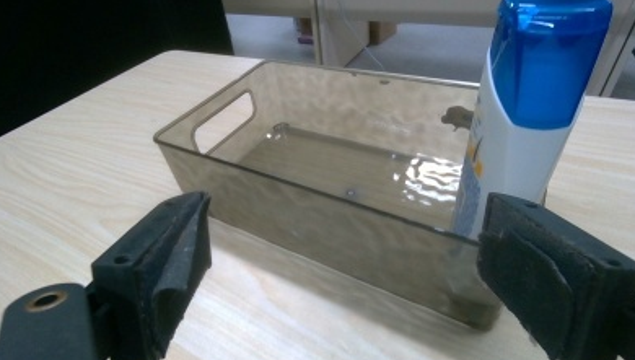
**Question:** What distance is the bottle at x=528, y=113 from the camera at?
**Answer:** 129 mm.

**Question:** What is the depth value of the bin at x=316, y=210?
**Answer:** 212 mm.

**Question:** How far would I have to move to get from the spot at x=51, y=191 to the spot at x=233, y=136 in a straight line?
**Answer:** 206 mm.

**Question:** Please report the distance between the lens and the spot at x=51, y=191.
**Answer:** 363 mm.

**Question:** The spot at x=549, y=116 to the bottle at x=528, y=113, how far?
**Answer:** 7 mm.

